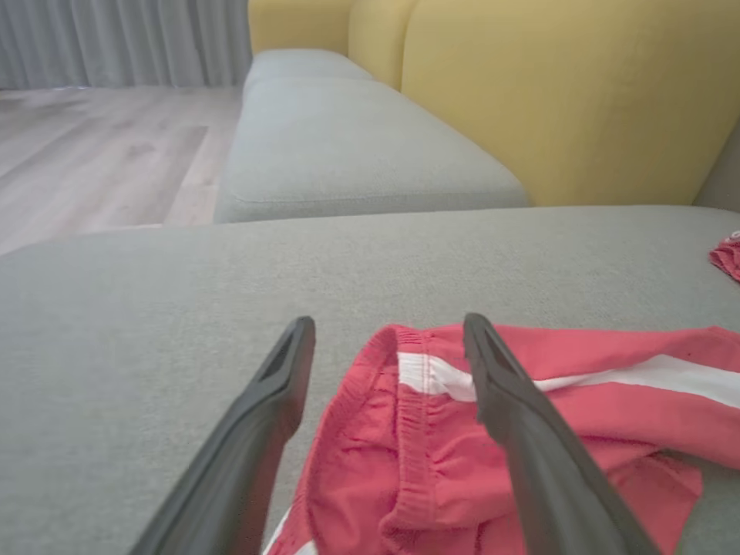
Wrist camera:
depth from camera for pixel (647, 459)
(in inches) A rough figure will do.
Around 7 in

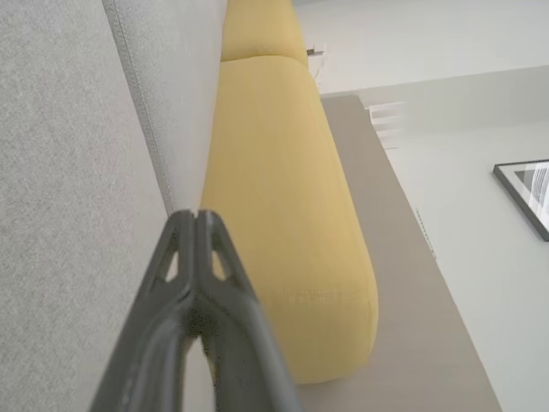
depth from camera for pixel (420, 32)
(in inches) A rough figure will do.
Around 98 in

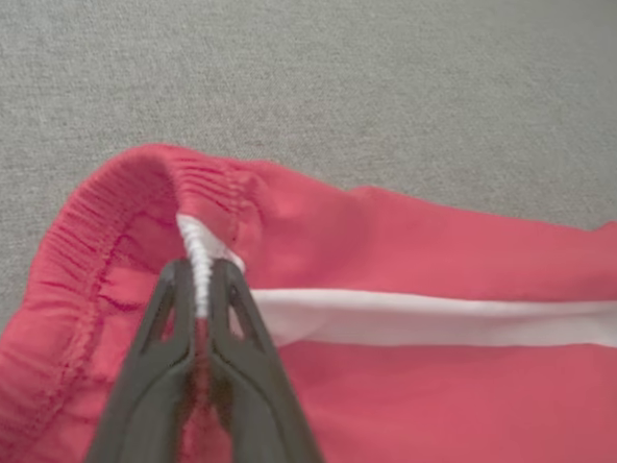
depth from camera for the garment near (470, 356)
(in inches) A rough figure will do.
Around 6 in

